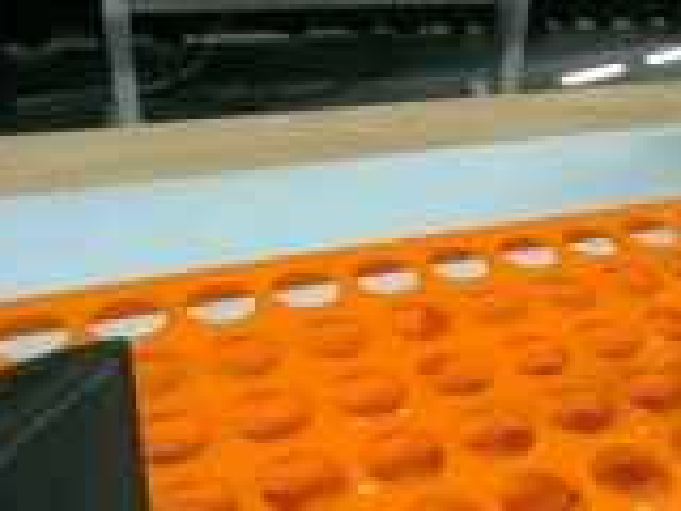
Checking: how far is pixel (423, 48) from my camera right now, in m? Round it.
2.31 m from the camera.
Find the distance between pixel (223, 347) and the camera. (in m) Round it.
I'd say 0.23 m.
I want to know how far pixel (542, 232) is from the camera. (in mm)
Close to 282 mm.
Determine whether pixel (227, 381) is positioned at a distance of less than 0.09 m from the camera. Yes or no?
no
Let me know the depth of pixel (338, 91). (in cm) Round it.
Depth: 208 cm.
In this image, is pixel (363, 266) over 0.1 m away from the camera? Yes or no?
yes
